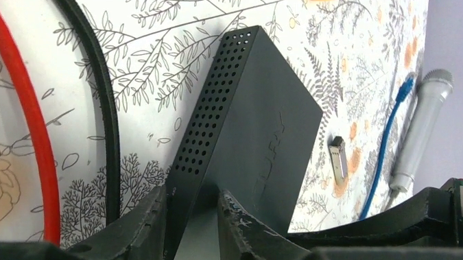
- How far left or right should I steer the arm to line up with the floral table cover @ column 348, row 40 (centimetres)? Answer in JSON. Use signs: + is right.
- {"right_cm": 15.9}
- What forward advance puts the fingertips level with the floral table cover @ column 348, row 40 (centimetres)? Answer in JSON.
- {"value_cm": 20.3}
